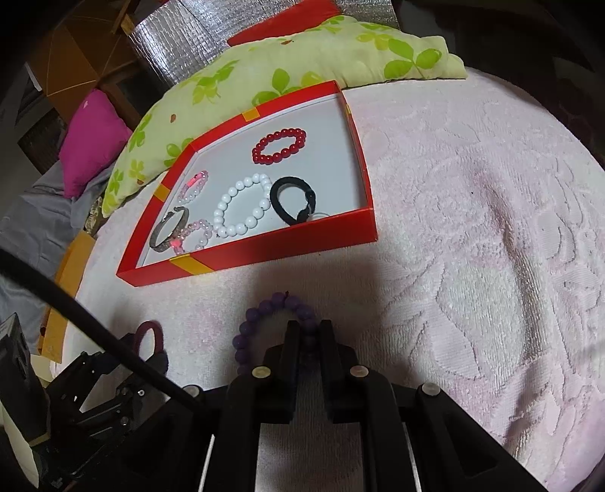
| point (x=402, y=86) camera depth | 10 inches |
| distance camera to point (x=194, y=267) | 7 inches |
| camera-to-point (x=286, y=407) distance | 3 inches |
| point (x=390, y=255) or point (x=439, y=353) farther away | point (x=390, y=255) |
